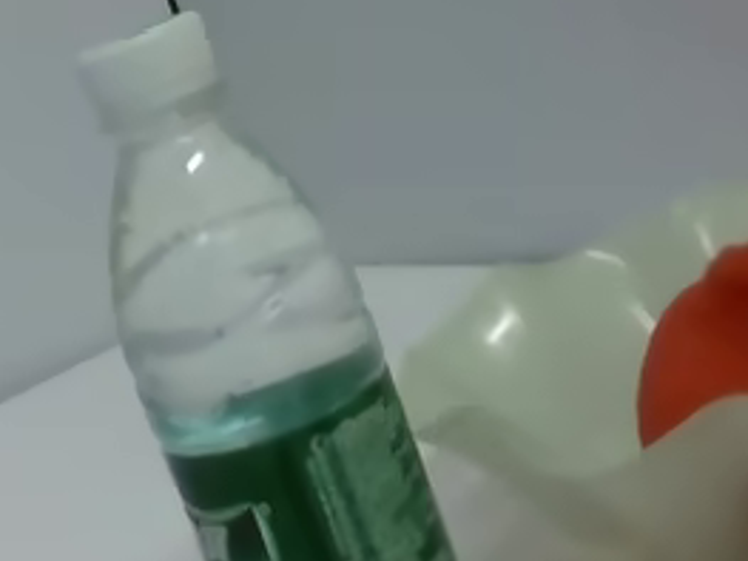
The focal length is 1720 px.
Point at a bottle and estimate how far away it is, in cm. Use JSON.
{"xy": [251, 351], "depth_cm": 40.5}
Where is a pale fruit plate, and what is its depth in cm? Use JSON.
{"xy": [524, 383], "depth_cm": 53.4}
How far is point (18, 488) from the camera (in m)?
0.74
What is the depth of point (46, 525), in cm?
68.2
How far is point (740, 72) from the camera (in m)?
0.66
